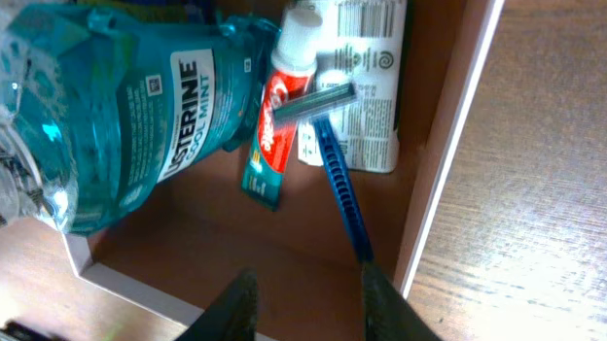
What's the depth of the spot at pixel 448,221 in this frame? About 19.9 cm
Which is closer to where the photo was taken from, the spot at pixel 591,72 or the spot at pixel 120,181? The spot at pixel 120,181
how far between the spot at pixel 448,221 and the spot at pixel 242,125 About 13.9 cm
